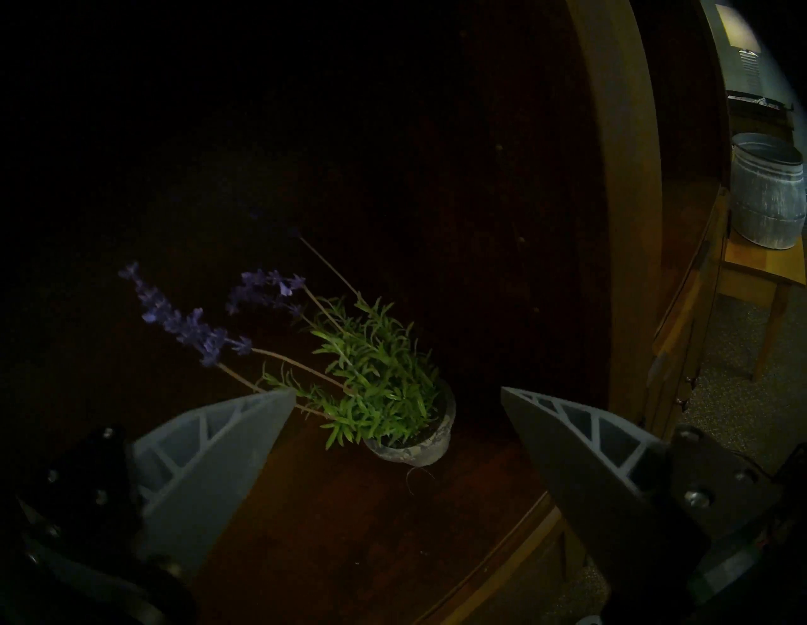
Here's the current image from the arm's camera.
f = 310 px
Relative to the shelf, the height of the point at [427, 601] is 0.0 cm.
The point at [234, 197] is 27.8 cm above the shelf.
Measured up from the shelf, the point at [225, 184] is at 29.4 cm.
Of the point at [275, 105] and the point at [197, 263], the point at [275, 105] is higher.
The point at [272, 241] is 21.8 cm above the shelf.
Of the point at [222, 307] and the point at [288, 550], the point at [222, 307] is higher.
